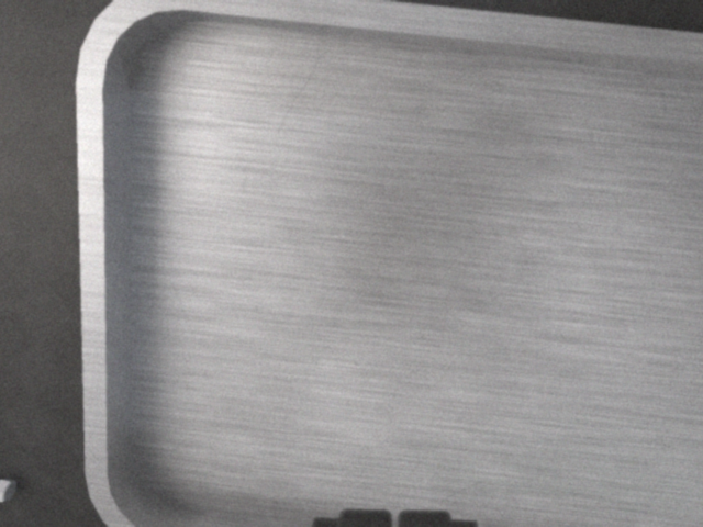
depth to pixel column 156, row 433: 18.1 centimetres.
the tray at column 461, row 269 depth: 15.9 centimetres.
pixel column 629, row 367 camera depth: 16.0 centimetres.
